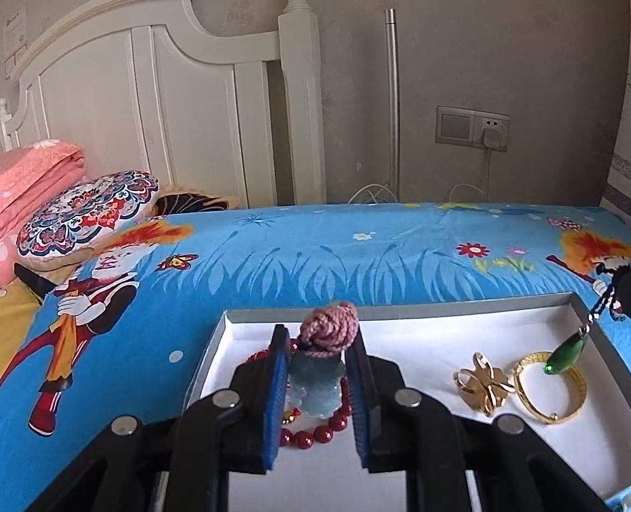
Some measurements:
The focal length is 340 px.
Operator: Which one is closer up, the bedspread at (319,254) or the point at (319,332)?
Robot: point at (319,332)
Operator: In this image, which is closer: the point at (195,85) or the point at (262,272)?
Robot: point at (262,272)
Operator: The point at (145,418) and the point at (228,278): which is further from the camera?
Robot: point at (228,278)
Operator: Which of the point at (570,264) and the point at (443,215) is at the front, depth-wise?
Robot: point at (570,264)
